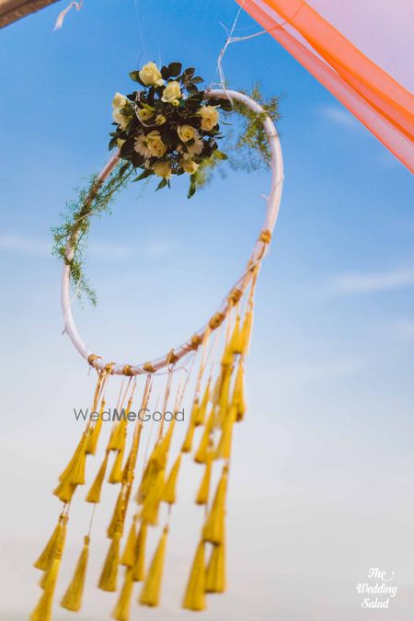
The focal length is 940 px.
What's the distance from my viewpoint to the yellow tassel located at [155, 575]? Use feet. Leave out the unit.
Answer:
4.8
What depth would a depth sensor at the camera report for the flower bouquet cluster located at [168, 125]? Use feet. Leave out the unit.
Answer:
6.4
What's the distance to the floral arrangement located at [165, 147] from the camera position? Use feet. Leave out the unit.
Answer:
6.4
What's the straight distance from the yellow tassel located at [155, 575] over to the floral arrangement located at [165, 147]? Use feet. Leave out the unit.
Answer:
3.0
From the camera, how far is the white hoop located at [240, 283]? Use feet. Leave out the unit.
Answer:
5.5
